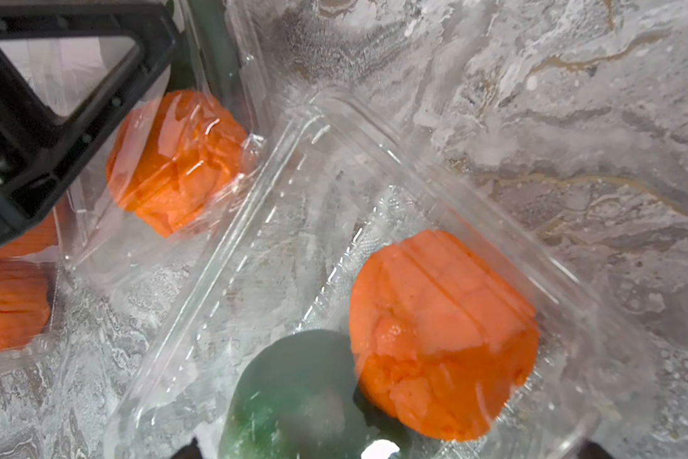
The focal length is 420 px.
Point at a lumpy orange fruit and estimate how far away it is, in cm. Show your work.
Location: (442, 328)
Opposite edges: (357, 277), (511, 392)
Apparent span = √((511 − 357)² + (392 − 277)²) = 192 px
Real span ≈ 5.8 cm
Distance = focal length × real span ÷ apparent span = 420 × 5.8 ÷ 192 = 12.7 cm
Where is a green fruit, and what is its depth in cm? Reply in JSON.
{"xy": [313, 453], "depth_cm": 13.1}
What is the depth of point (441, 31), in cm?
18.8
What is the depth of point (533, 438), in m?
0.16
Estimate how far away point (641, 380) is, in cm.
14.4
